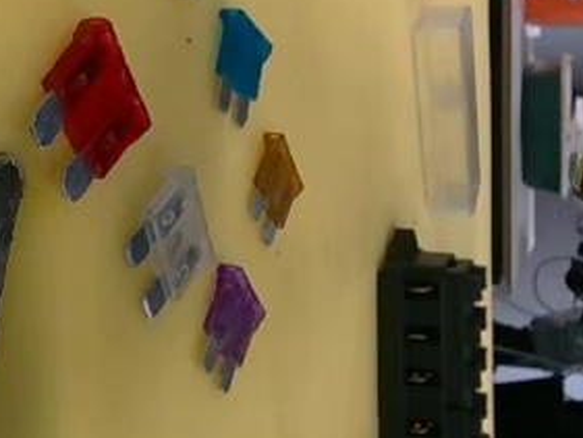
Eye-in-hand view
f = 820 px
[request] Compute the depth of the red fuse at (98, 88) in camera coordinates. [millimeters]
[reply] 106 mm.
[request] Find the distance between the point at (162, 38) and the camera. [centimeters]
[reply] 13.1 cm.
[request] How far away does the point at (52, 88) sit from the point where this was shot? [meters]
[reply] 0.102 m.
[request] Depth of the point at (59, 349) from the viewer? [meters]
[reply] 0.107 m.
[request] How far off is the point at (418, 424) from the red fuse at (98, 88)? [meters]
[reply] 0.214 m.
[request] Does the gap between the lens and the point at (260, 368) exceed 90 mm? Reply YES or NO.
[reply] YES.
